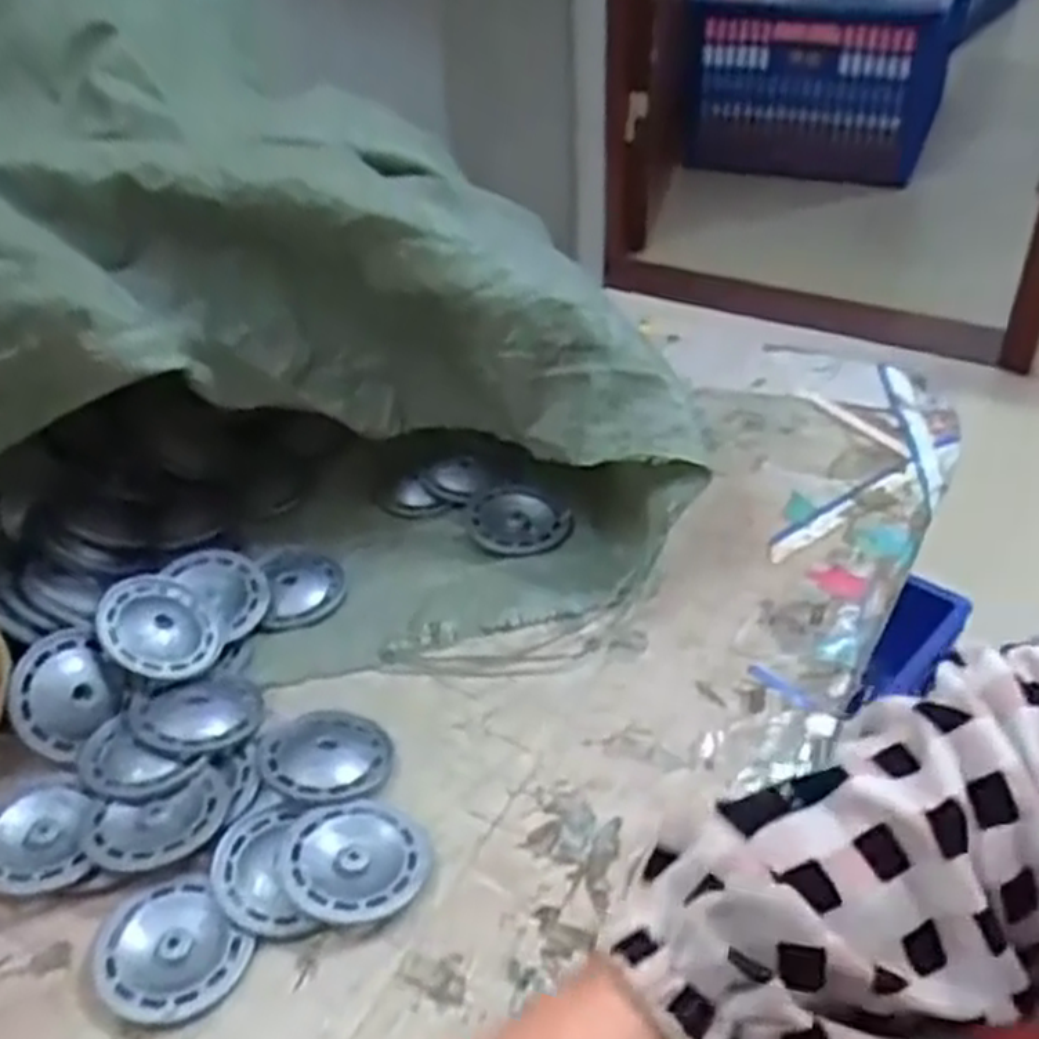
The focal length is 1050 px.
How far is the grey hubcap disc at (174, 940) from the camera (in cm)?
38.9
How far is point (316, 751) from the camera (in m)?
0.445
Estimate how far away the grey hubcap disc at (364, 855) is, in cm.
41.0
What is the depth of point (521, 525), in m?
0.566
